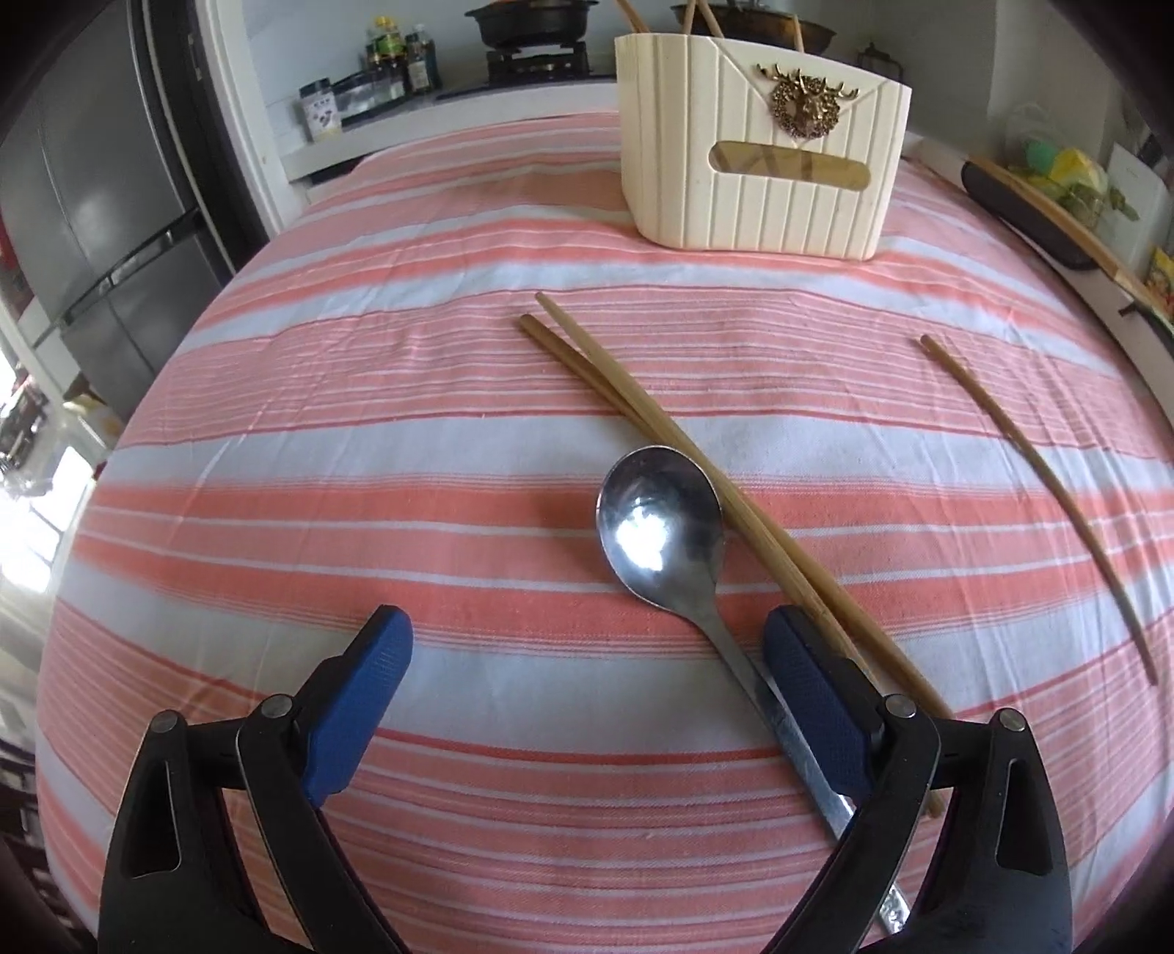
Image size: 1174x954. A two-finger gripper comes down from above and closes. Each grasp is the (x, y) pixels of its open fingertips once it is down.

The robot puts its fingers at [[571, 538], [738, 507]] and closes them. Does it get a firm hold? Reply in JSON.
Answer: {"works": true}

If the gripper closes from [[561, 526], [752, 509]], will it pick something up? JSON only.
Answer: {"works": true}

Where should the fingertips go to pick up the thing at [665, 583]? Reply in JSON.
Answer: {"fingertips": [[539, 550], [771, 510]]}

